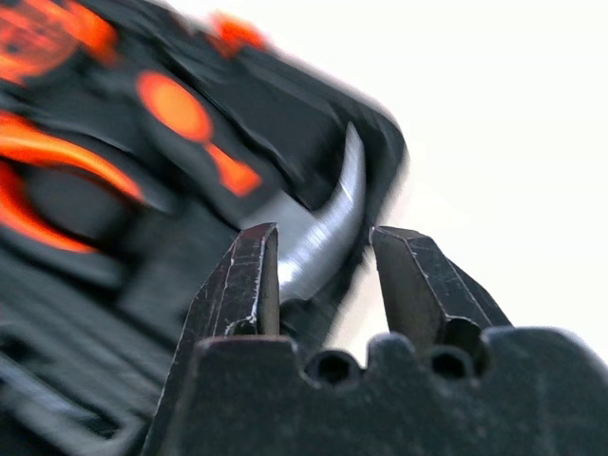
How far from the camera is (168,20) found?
0.598 ft

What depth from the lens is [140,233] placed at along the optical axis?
14.8cm

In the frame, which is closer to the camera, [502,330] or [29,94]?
[502,330]

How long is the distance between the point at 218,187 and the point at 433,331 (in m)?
0.108

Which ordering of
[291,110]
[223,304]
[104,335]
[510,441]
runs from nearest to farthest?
[510,441], [223,304], [104,335], [291,110]

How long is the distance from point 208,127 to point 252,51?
4.7cm

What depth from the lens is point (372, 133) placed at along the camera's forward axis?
0.533 ft

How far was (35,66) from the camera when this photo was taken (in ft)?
0.565

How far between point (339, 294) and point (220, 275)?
0.069 metres

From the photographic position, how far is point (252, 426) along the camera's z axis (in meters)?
0.048

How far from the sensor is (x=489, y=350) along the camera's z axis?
6.0cm

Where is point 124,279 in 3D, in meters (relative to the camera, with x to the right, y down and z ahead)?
(-0.067, 0.021, 0.140)

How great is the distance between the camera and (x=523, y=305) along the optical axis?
0.528 ft

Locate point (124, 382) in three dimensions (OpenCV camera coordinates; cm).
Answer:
(-6.1, 5.5, 12.8)

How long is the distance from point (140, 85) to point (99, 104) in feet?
0.065

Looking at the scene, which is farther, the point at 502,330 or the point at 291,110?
the point at 291,110

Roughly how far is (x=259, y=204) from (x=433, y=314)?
9.6 cm

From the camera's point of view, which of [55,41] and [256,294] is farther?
[55,41]

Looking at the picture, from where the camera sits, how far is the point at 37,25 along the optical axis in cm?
17.9

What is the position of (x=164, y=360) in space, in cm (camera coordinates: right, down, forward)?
(-4.8, 4.7, 13.0)

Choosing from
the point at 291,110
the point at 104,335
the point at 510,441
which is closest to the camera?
the point at 510,441

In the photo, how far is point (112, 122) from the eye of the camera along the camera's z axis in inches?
6.37

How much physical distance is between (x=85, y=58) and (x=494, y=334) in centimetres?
20.2
